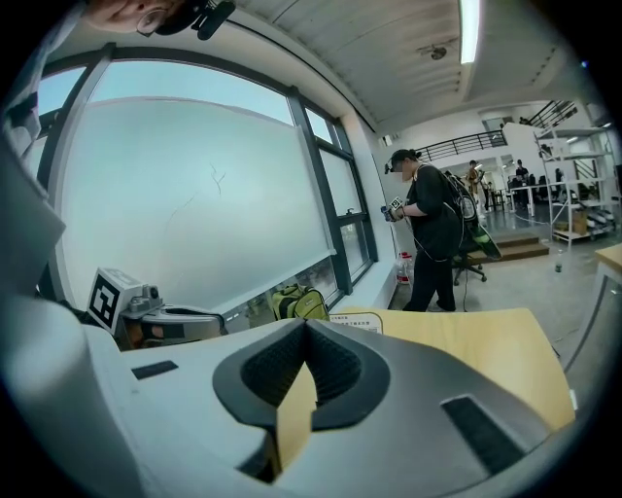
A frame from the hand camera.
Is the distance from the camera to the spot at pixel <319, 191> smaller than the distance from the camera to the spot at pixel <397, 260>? yep
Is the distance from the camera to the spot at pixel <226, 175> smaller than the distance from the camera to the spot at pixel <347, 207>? yep
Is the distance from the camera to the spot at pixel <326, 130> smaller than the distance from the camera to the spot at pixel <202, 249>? nope
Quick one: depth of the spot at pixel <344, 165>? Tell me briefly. Approximately 1.68 meters.
